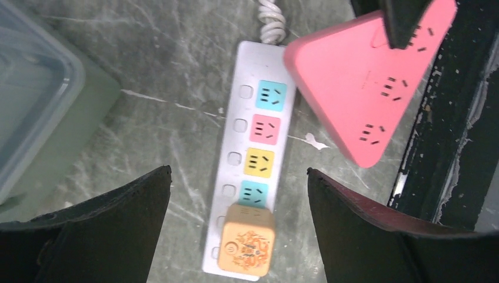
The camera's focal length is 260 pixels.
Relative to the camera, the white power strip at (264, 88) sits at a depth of 0.311 m.
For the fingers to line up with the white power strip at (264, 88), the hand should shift 0.024 m to the right.
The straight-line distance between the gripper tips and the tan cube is 0.136 m.
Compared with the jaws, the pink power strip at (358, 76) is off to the right.
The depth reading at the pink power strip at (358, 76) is 0.199 m.
